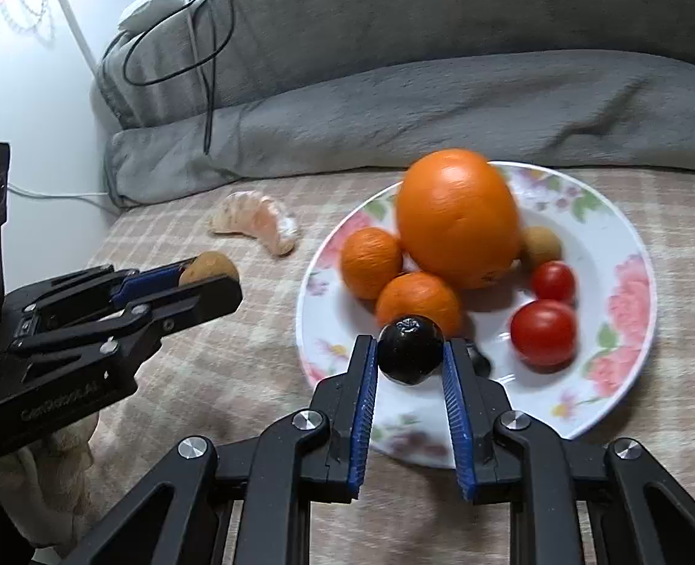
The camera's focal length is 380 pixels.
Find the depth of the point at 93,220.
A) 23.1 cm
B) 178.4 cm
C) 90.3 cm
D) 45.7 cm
D
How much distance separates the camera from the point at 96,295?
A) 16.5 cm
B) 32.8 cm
A
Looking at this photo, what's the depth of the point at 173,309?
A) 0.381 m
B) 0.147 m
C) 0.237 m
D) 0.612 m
B
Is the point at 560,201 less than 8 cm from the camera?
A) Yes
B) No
B
